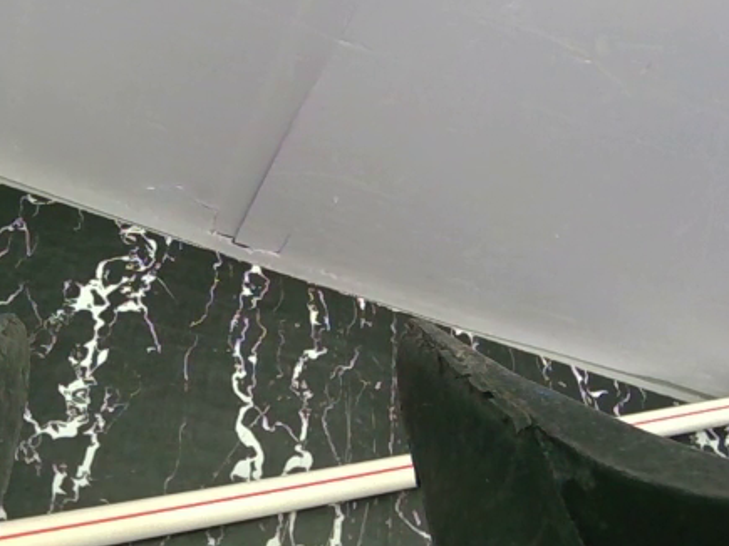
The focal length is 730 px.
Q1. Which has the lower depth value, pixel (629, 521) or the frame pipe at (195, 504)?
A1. pixel (629, 521)

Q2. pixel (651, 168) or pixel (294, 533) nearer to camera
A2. pixel (294, 533)

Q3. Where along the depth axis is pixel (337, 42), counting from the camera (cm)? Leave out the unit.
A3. 51.4

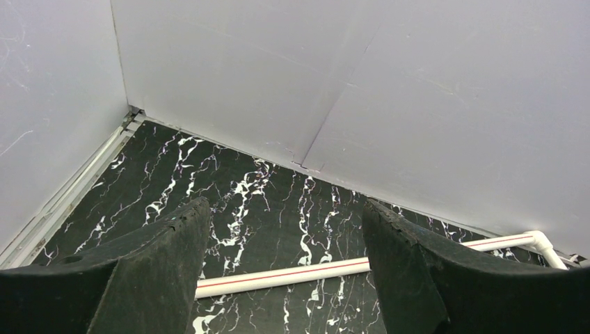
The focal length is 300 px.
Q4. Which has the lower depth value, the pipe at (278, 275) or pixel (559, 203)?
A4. pipe at (278, 275)

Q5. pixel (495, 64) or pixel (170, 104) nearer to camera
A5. pixel (495, 64)

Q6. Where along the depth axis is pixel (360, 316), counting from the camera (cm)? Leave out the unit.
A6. 50.6

